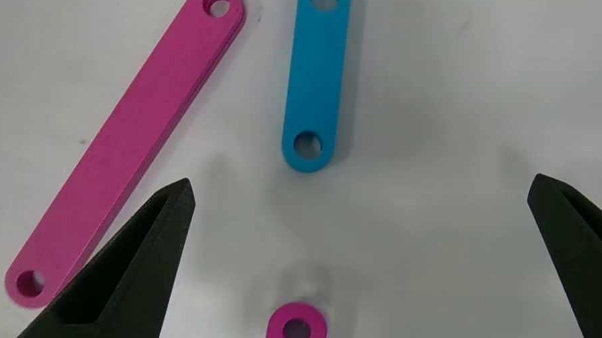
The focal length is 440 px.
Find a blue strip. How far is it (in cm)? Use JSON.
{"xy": [311, 122], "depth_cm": 14.6}
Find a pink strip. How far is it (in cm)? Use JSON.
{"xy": [200, 35], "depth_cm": 14.5}
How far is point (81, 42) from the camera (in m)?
0.151
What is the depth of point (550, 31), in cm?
15.6
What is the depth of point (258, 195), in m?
0.153
